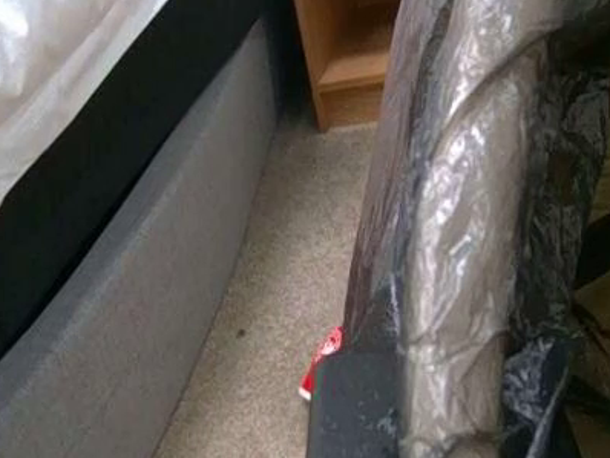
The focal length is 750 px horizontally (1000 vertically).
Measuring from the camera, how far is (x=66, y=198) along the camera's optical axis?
664 millimetres

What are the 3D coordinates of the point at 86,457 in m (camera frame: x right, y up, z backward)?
(-0.183, -0.145, -0.639)

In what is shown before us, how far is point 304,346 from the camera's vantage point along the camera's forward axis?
0.831 meters

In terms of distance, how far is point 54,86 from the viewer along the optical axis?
2.064ft

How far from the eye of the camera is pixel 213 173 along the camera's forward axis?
2.818ft

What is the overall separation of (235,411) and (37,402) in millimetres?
239

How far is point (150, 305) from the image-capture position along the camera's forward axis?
721 mm

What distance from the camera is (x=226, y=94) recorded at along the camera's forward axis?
90.3 cm

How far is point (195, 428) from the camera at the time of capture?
2.571 ft

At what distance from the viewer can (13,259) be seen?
607 mm

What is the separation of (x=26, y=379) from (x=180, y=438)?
0.223m

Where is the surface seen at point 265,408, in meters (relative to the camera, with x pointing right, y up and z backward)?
(-0.039, -0.140, -0.774)

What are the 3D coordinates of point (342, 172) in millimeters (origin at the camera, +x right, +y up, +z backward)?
(56, 59, -1064)

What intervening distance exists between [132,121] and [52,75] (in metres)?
0.126

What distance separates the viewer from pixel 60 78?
634 mm

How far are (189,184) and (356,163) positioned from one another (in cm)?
35.6

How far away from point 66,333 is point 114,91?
0.189 m
